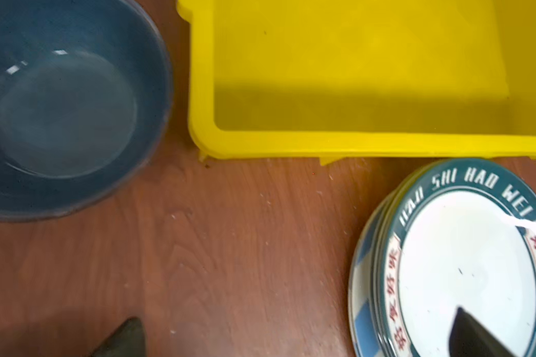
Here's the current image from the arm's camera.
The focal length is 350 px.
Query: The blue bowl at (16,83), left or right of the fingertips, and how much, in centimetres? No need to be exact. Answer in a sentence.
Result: The left/right gap between the gripper fingers and the blue bowl at (16,83) measures 19 centimetres left.
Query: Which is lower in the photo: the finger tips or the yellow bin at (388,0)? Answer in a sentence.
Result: In the photo, the finger tips appear lower than the yellow bin at (388,0).
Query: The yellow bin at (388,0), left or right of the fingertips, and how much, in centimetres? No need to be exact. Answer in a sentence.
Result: The left/right gap between the gripper fingers and the yellow bin at (388,0) measures 10 centimetres right.
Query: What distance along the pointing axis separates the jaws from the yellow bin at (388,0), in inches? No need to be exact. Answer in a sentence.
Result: The remaining forward travel before the fingers are even with the yellow bin at (388,0) is 13 inches.
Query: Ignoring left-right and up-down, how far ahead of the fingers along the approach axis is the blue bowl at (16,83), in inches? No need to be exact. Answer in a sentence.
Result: Counting only the direction the gripper points, the blue bowl at (16,83) is ahead of the jaw tips by 7 inches.
